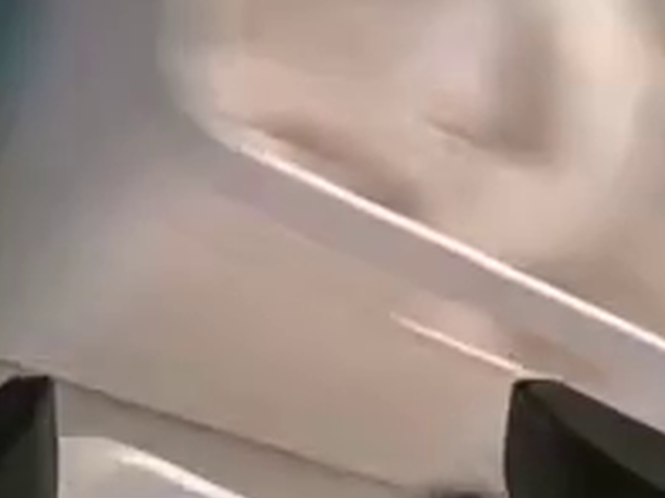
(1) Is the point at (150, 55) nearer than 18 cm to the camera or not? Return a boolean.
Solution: False
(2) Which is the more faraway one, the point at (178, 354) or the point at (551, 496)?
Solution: The point at (178, 354) is more distant.
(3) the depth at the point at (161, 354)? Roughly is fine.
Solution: The camera is 41 cm from the point at (161, 354).
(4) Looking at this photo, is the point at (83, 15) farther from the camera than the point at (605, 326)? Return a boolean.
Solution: True
